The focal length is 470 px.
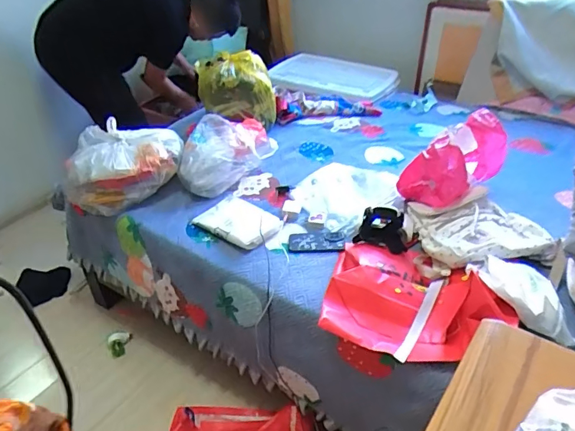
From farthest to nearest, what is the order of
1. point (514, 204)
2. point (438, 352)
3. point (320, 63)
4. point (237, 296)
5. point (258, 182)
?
point (320, 63)
point (258, 182)
point (514, 204)
point (237, 296)
point (438, 352)

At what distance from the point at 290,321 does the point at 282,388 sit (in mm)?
271

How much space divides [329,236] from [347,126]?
80.0 centimetres

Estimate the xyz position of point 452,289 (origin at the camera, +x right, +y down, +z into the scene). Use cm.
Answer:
(40.8, 18.3, 116.7)

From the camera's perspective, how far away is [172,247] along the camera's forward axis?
4.526 feet

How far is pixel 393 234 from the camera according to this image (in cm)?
132.2

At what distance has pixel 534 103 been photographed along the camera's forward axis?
2.144 metres

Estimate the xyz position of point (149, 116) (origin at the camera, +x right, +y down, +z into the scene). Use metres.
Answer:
(-0.686, -0.493, 2.339)

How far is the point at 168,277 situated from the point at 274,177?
19.84 inches

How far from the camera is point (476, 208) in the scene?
134.4 cm

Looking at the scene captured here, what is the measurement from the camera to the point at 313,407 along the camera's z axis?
51.53 inches

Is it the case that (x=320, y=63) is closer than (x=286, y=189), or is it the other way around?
(x=286, y=189)

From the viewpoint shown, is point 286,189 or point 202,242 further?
point 286,189

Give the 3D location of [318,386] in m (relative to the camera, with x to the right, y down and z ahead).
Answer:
(0.083, 0.462, 1.270)

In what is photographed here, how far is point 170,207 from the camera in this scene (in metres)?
1.488

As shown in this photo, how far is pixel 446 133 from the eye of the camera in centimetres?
138.9

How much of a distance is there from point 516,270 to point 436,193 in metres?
0.376

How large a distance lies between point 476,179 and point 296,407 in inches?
35.73

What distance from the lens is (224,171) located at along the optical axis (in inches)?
61.01

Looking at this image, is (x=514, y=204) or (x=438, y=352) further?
(x=514, y=204)

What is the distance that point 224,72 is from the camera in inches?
66.12

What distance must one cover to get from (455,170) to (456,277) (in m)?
0.330

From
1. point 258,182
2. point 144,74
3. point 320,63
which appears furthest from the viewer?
point 320,63
